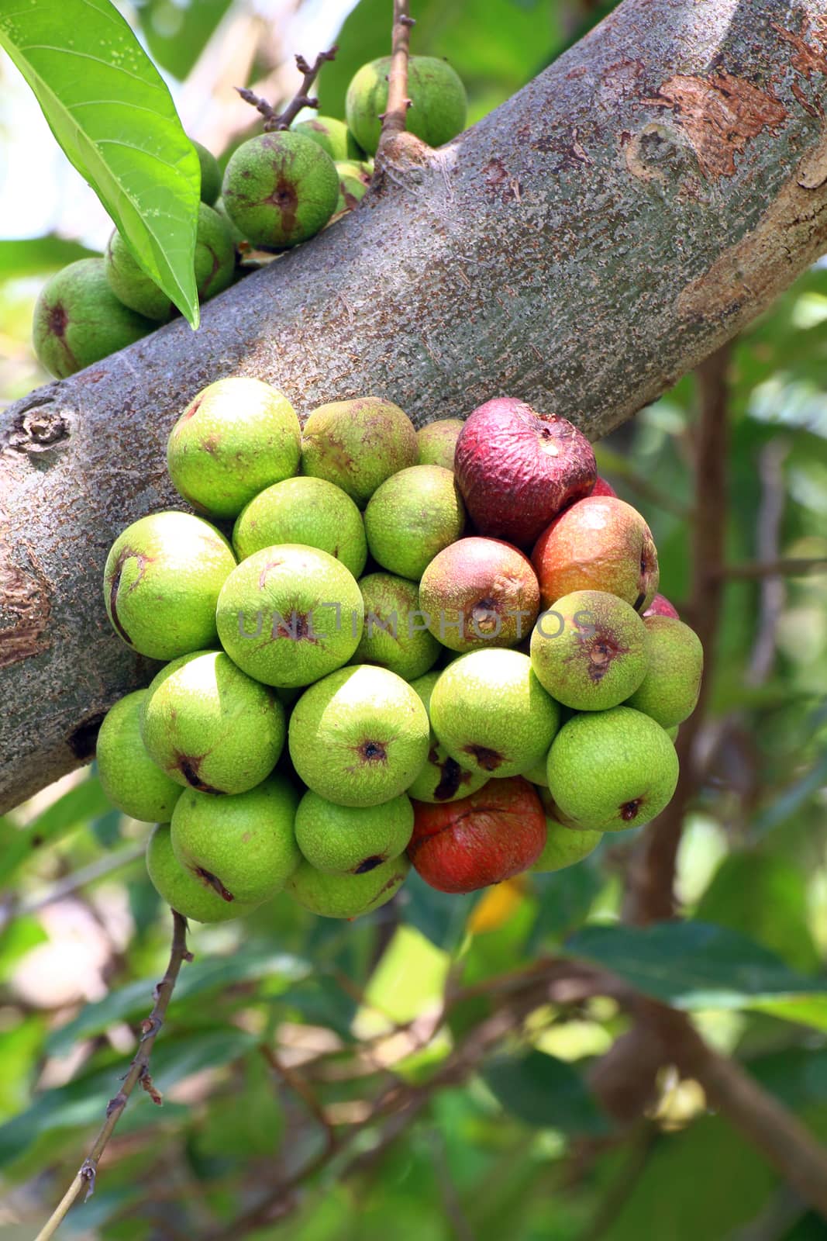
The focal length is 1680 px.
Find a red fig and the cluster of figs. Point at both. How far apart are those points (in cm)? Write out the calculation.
Red fig: pixel (520, 468), depth ~ 41.5 cm
Cluster of figs: pixel (384, 655), depth ~ 42.2 cm
Gap in the image plane ~ 5.7 cm
Depth gap = 42.2 - 41.5 = 0.7 cm
Straight-line distance = sqrt(gap in the image plane**2 + depth gap**2) = sqrt(5.7**2 + 0.7**2) = 5.7 cm
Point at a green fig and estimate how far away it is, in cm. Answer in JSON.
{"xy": [167, 585], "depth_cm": 41.3}
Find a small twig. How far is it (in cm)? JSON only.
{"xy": [298, 97], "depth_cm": 50.2}
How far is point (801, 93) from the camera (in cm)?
46.5
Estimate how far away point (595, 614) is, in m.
0.399
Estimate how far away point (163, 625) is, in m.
0.418
